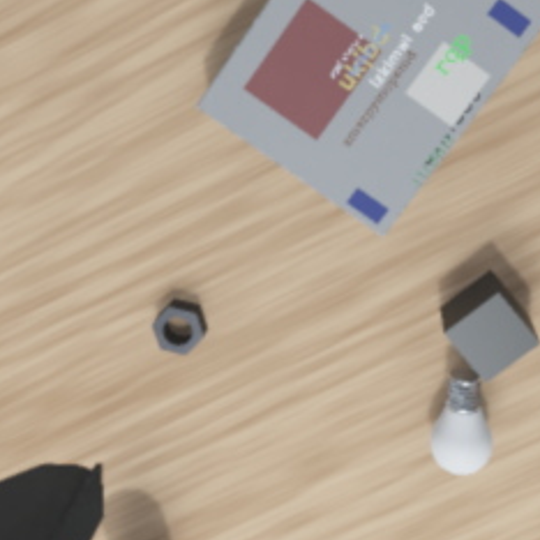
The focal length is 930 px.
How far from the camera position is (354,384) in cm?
40.4

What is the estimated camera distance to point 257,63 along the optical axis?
1.094 feet

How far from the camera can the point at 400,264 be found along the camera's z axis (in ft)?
1.258

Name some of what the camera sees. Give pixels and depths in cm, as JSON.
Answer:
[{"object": "nut", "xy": [178, 340], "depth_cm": 40.1}, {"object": "block", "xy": [488, 326], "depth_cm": 36.0}, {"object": "box", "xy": [381, 45], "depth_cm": 32.6}, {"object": "bulb", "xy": [462, 425], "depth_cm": 38.1}]

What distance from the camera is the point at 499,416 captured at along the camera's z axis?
0.402 meters

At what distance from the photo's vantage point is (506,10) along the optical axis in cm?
31.6
